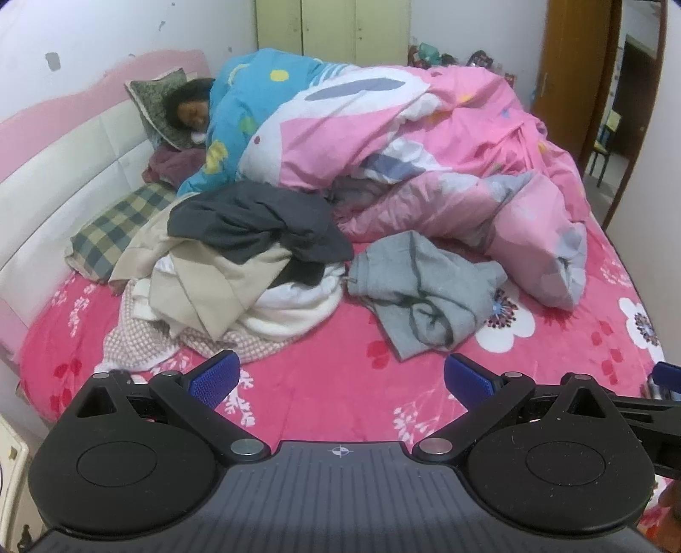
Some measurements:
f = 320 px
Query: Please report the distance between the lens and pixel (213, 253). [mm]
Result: roughly 601 mm
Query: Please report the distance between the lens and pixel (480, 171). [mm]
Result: roughly 910 mm
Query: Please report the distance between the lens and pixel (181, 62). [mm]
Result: roughly 1170 mm
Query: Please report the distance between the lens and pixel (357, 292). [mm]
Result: roughly 752 mm
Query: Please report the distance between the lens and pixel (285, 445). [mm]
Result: roughly 61 mm
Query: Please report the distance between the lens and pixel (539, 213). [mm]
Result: roughly 649 mm
